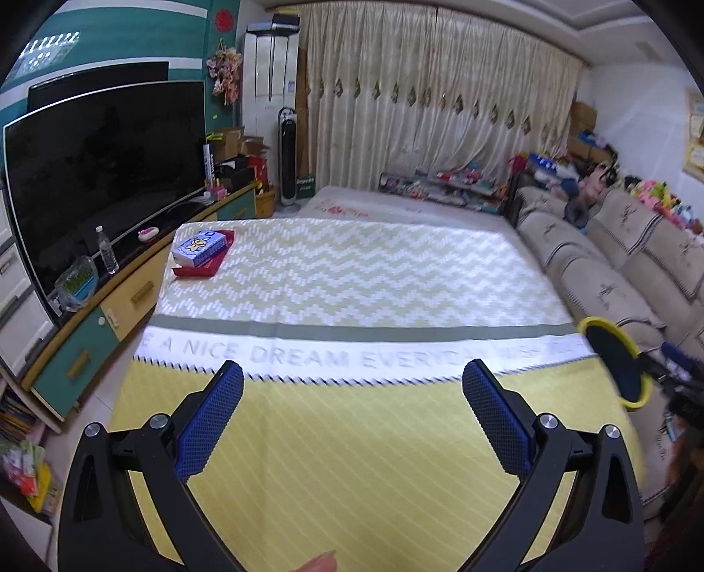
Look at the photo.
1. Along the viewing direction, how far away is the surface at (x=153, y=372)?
about 21.4cm
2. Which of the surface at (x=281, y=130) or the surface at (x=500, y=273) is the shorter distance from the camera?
the surface at (x=500, y=273)
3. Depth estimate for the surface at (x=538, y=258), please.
about 154.4cm
